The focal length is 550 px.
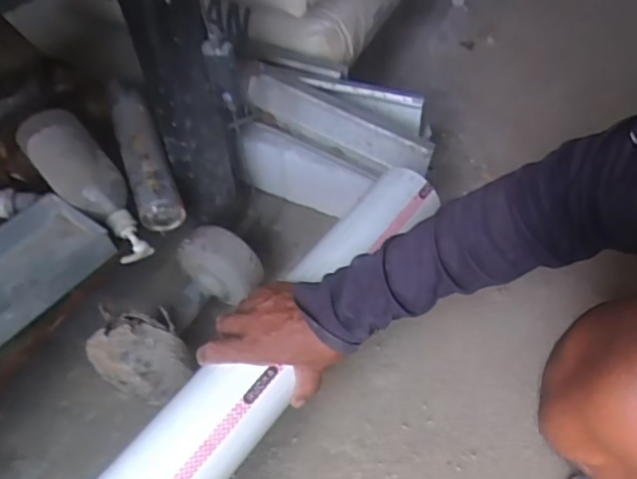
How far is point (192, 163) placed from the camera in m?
0.742

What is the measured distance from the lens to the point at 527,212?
0.409 metres

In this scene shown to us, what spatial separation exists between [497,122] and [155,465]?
0.929 m

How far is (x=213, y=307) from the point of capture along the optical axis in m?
0.777

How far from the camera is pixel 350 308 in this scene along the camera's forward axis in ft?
1.555

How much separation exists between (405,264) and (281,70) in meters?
0.499

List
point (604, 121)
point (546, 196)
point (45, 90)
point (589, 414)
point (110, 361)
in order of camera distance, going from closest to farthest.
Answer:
1. point (589, 414)
2. point (546, 196)
3. point (110, 361)
4. point (45, 90)
5. point (604, 121)

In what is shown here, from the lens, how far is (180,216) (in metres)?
0.737

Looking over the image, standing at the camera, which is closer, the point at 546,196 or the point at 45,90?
the point at 546,196

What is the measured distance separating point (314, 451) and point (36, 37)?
1010mm

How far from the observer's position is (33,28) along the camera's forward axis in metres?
1.199

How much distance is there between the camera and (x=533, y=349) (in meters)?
0.720

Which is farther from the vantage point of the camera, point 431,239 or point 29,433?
point 29,433

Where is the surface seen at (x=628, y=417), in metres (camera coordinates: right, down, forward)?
(0.150, 0.086, 0.242)

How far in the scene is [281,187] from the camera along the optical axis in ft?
2.970

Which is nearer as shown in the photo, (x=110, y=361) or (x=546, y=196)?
(x=546, y=196)

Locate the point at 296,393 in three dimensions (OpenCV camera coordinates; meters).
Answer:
(-0.020, 0.152, 0.540)

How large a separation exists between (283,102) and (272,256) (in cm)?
22.3

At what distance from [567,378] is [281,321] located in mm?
282

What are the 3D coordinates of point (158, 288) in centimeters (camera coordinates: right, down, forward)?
(-22.0, 7.3, 81.3)

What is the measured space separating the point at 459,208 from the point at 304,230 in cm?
45.4

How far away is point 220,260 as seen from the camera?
73.5 centimetres

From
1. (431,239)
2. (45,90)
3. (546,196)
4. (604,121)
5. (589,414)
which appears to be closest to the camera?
(589,414)
